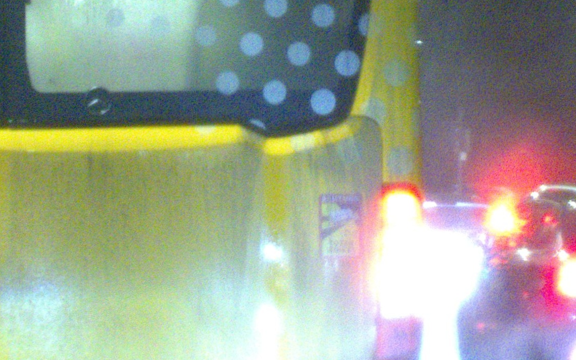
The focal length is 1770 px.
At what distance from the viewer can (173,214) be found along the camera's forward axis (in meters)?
6.51

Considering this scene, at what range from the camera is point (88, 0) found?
21.3ft

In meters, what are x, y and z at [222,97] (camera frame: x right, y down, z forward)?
(-0.24, -0.30, 6.57)

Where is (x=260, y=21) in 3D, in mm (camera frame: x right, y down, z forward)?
(-103, -583, 6564)

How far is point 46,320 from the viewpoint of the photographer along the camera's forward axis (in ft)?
21.2

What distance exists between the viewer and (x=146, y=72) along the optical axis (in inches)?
257

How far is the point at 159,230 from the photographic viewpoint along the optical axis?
654cm

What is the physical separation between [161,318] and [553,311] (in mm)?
4565

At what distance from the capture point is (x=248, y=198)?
653cm

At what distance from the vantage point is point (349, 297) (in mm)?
6569

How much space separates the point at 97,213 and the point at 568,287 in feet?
18.2

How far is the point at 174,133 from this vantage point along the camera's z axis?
6569 mm

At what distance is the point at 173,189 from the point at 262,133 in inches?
15.3

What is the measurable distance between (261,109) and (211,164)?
10.8 inches

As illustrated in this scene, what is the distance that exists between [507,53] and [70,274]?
137 ft

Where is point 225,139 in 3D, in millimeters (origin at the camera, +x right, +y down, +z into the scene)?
(-231, -150, 6565)

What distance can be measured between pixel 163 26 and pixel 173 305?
3.36ft

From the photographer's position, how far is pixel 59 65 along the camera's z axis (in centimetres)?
646
